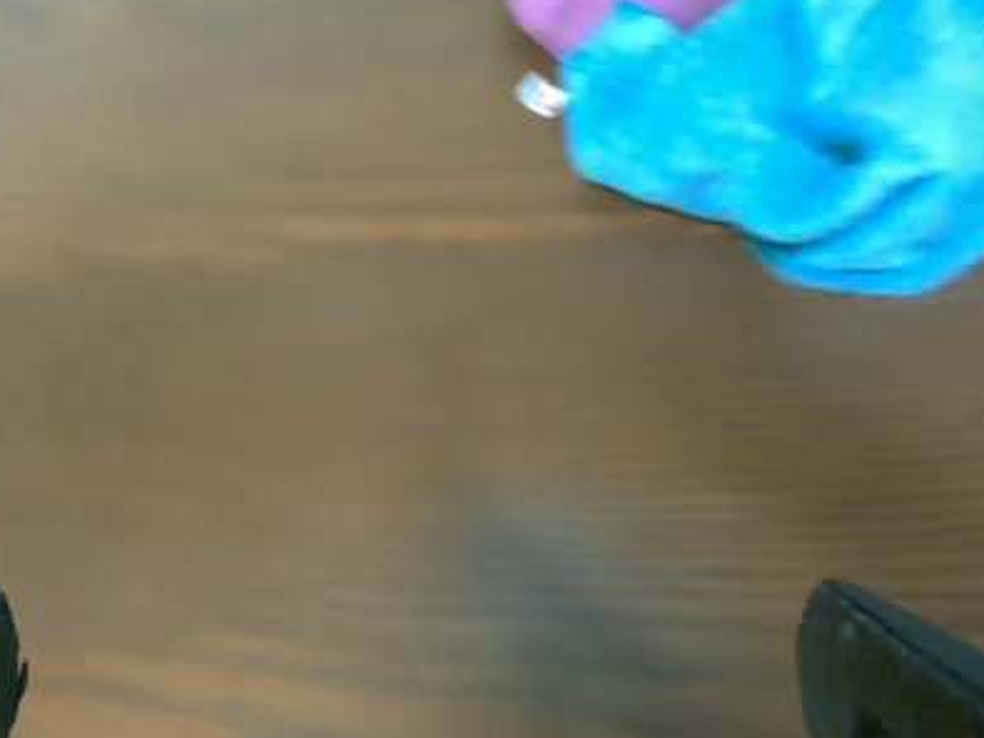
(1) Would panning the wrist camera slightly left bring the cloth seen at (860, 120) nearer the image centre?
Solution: No
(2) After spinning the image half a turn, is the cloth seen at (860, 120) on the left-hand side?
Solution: Yes
